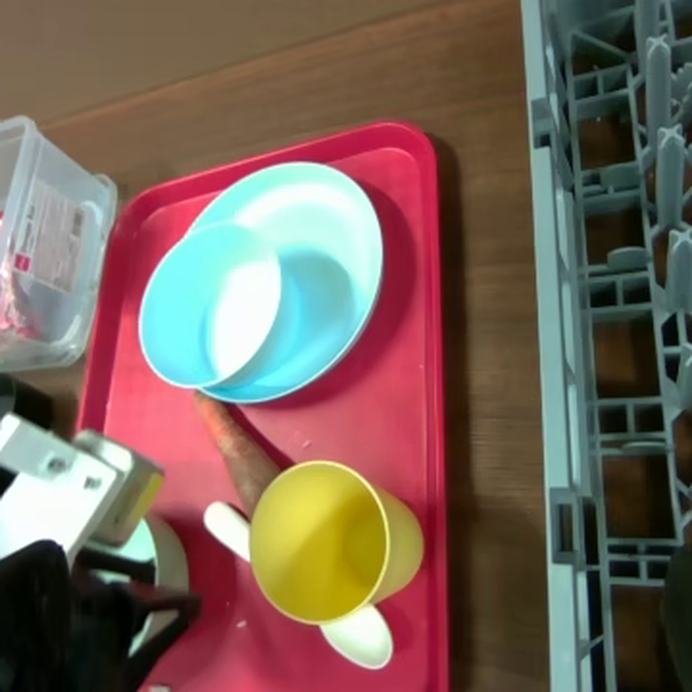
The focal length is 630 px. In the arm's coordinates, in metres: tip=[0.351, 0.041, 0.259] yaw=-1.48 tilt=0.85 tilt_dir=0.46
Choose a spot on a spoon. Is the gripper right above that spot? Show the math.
Spoon: pixel (366, 635)
Where the gripper would land: (563, 572)
Gap right in the picture ≈ -0.110 m
Gap up in the picture ≈ -0.033 m
Picture right, in the arm's axes = (cos(yaw), sin(yaw)) = (cos(-1.48), sin(-1.48)) = (0.091, -0.996)
Picture up, in the arm's axes = (-sin(yaw), cos(yaw)) = (0.996, 0.091)
Move = gap right × picture right + gap up × picture up = -0.110 × (0.091, -0.996) + (-0.033) × (0.996, 0.091) = (-0.043, 0.107) m
Goal = tip + move = (0.351, 0.041) + (-0.043, 0.107) = (0.308, 0.148) m
Length of the move = √((-0.043)² + 0.107²) = 0.115 m
Lined up (within 0.02 m)? 0.115 ≥ 0.02, so no
